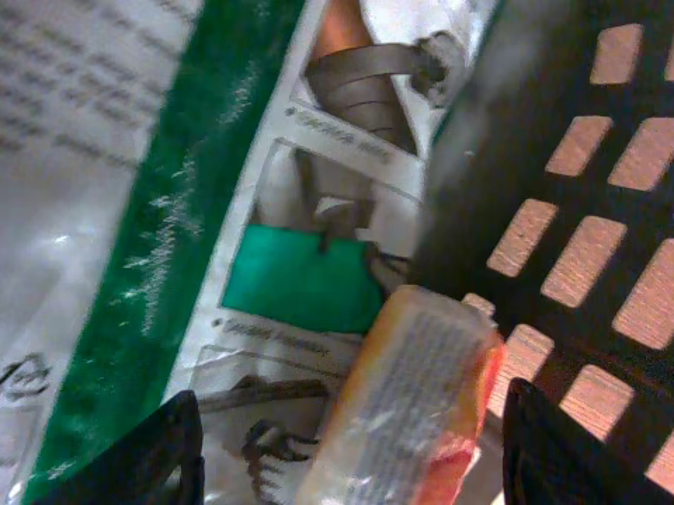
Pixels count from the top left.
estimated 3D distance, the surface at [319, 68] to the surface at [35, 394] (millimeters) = 82
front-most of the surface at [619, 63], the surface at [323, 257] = surface at [323, 257]
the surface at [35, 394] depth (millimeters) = 79
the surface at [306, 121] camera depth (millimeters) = 97
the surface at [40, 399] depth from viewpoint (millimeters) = 79
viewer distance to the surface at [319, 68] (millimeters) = 96
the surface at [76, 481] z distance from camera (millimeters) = 61
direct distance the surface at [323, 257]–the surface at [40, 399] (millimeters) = 60
